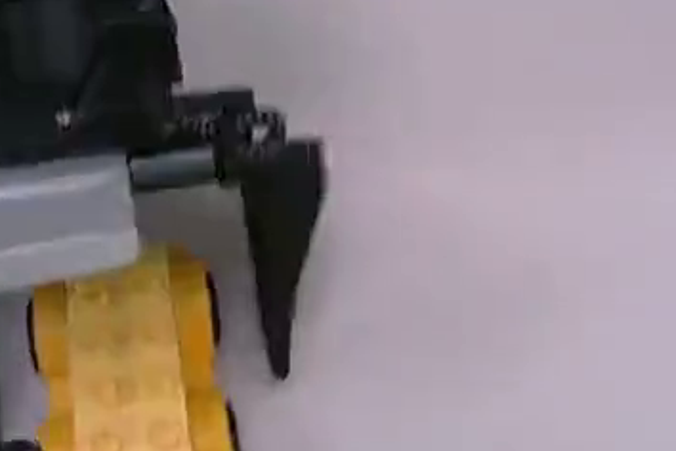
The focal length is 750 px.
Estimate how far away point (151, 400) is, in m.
0.228
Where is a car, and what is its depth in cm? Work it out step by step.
Location: (126, 409)
Edges: (48, 412), (219, 382)
Size in the image = sqrt((219 - 48)**2 + (412 - 382)**2) = 174 px
Real size ~ 5.4 cm
Distance from the camera = focal length * real size / size in the image = 750 * 5.4 / 174 = 23.3 cm
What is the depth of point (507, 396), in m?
0.292
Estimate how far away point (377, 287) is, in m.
0.303
